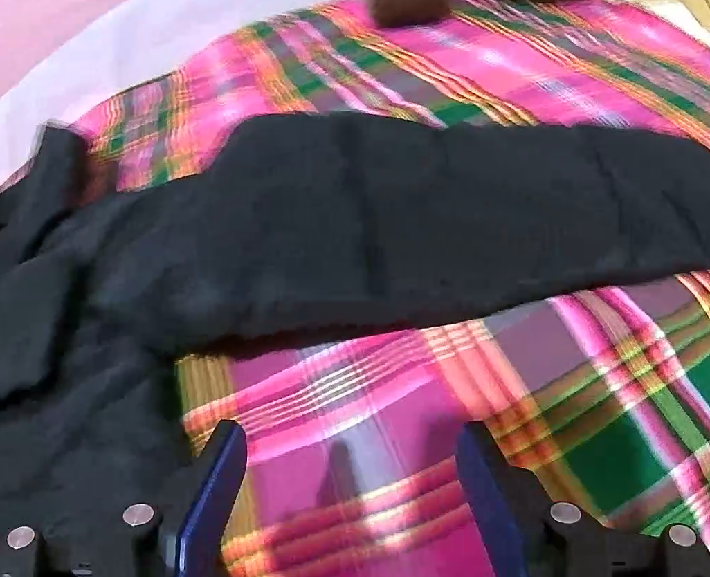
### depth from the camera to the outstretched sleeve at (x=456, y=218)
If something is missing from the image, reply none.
Approx. 20.2 centimeters.

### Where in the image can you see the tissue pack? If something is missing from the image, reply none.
none

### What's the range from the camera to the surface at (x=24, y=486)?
Approx. 15.7 centimeters.

